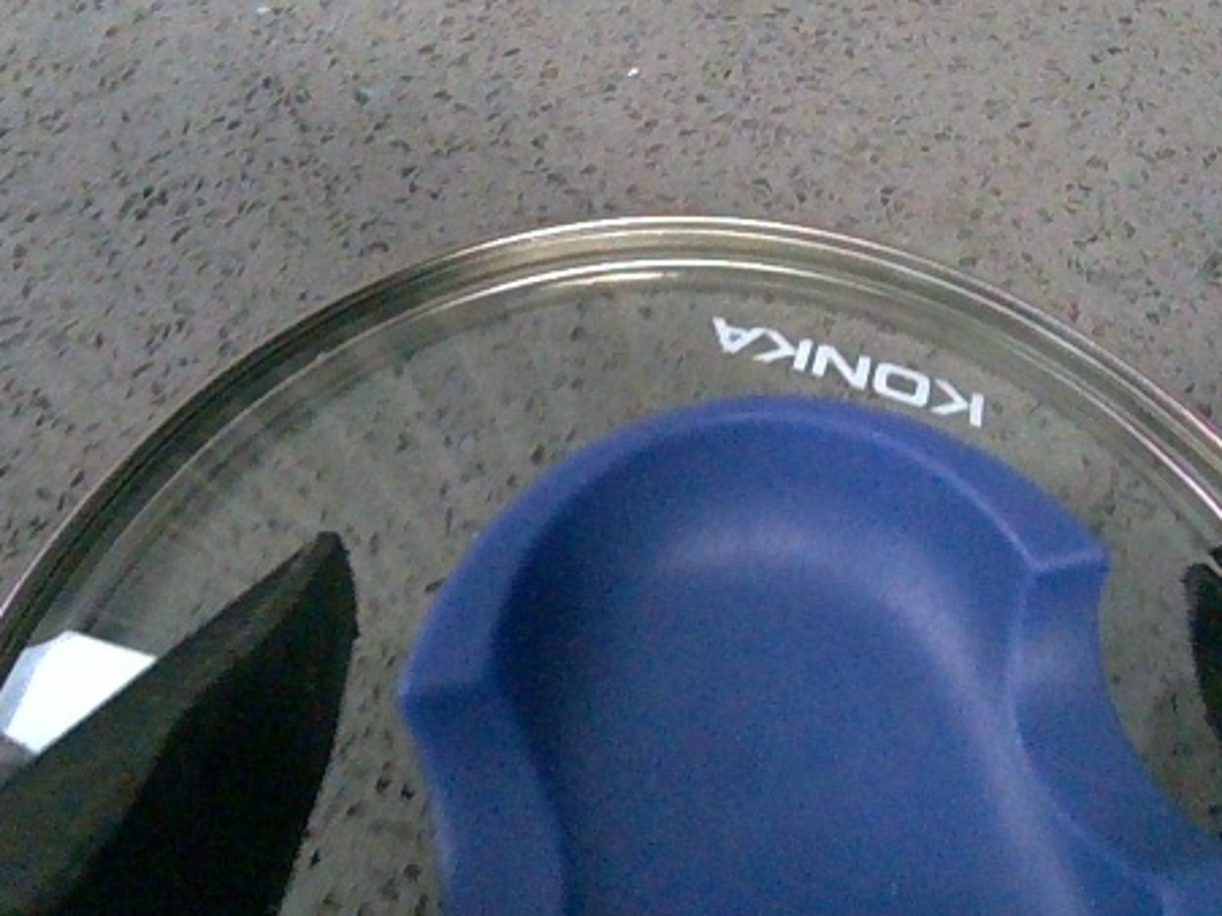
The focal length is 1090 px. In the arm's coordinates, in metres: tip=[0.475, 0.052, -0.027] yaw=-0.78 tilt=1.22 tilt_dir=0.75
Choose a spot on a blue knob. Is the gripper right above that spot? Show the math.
Blue knob: at (800, 716)
Where the gripper would land: (756, 579)
Offset right in the picture: about 0.000 m
Offset up in the picture: about -0.018 m
Picture right, in the arm's axes = (cos(yaw), sin(yaw)) = (cos(-0.78), sin(-0.78)) = (0.711, -0.703)
Picture up, in the arm's axes = (-sin(yaw), cos(yaw)) = (0.703, 0.711)
Move = offset right * picture right + offset up * picture up = 0.000 * (0.711, -0.703) + (-0.018) * (0.703, 0.711) = (-0.013, -0.013) m
Target = tip + move = (0.475, 0.052) + (-0.013, -0.013) = (0.462, 0.039) m
Distance to move = sqrt((-0.013)^2 + (-0.013)^2) = 0.018 m
Lined up (within 0.02 m)? 0.018 < 0.02, so yes
